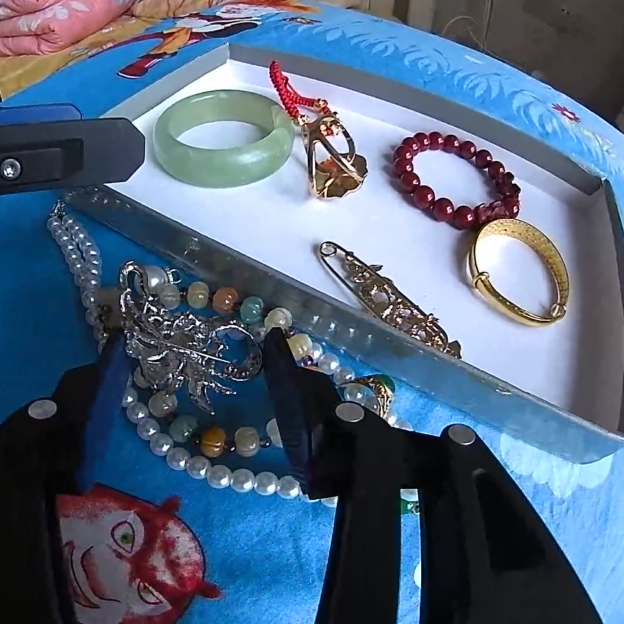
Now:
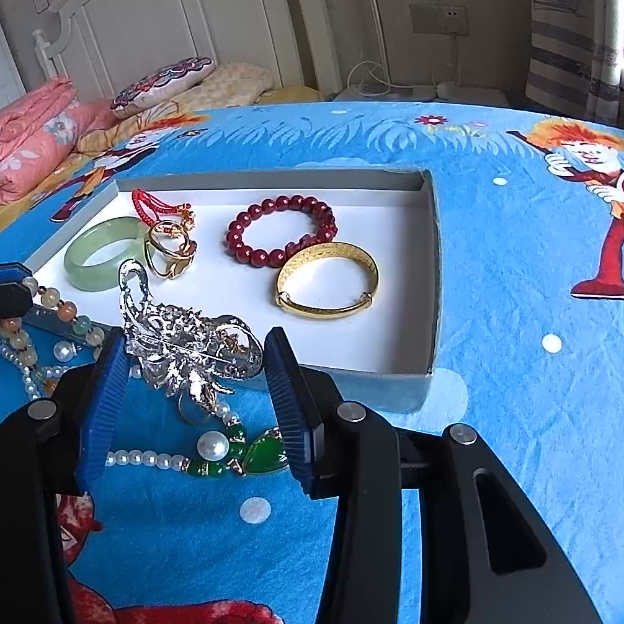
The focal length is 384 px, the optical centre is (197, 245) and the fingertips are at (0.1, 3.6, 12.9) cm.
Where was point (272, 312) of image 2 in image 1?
[459, 291]
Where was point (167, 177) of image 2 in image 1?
[302, 57]
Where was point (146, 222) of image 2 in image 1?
[287, 108]
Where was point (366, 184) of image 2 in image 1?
[540, 161]
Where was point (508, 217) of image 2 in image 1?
out of view
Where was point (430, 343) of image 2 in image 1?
[622, 396]
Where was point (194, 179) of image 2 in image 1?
[339, 71]
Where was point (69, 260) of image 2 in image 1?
[165, 129]
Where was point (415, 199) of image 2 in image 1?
[580, 201]
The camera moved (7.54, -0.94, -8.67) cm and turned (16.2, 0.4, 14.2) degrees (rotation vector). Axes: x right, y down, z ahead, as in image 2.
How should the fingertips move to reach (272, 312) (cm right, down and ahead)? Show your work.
Same point in image 1: (459, 291)
Lens distortion: too large to triangulate
Estimated depth ~ 21.5 cm
Right of the camera = (x - centre x) * depth / focal length = (272 - 197) * 21.5 / 384 = 4.2 cm
Down from the camera = (y - centre y) * depth / focal length = (312 - 245) * 21.5 / 384 = 3.8 cm
Offset = (right, down, depth) - fingertips = (4.2, 3.8, 21.5) - (0.1, 3.6, 12.9) = (4.1, 0.2, 8.6) cm
Between the fingers? no
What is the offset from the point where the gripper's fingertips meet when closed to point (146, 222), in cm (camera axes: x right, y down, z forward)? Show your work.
Same point in image 1: (287, 108)
Lens distortion: small
Corrected for the turn = (287, 108) rotated by (-16.2, -0.4, -14.2) degrees = (258, 205)
Disparity in x = 258 - 146 = 112 px
Pixels from centre = 258 - 197 = 61 px
Depth = (focal length * move right - pixels from centre * move ahead) / disparity = (384 * 7.54 - 61 * (-8.67)) / 112 = (2895.36 - (-528.87)) / 112 = 3424.23 / 112 = 30.6 cm
Right of the camera = (x - centre x) * depth / focal length = (146 - 197) * 30.6 / 384 = -4.1 cm
Down from the camera = (y - centre y) * depth / focal length = (222 - 245) * 30.6 / 384 = -1.8 cm
Offset = (right, down, depth) - fingertips = (-4.1, -1.8, 30.6) - (0.1, 3.6, 12.9) = (-4.2, -5.4, 17.7) cm
Between the fingers? no
